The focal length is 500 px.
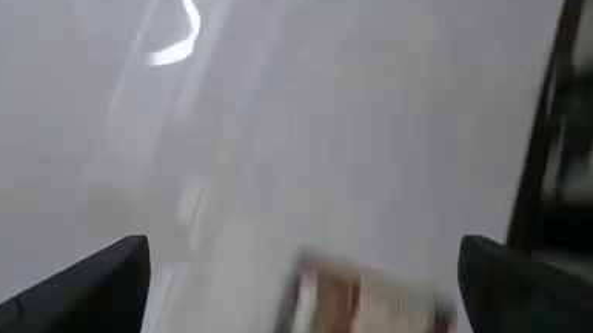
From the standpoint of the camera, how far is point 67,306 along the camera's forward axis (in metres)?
0.068

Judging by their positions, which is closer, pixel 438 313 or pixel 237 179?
pixel 237 179

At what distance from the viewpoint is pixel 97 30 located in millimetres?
298

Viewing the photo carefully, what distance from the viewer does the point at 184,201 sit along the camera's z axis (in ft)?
1.017

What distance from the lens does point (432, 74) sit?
0.387 meters

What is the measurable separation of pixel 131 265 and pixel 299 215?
0.251 meters

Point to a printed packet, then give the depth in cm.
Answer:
(367,332), 33.5 cm

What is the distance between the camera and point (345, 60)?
0.360 m

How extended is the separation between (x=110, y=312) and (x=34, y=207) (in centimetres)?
23.0

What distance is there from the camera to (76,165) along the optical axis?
0.288 m

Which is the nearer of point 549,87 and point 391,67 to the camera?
point 391,67

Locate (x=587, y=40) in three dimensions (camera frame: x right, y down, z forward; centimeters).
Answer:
(26.1, -11.3, 46.5)

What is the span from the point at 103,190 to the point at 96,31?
0.318 ft

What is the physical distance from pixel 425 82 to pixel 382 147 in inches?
2.49

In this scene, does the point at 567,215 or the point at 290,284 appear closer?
the point at 290,284

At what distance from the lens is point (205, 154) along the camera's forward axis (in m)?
0.317

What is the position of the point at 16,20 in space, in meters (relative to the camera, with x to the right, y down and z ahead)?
(-0.164, -0.085, 0.281)

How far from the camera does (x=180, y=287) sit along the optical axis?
12.01 inches
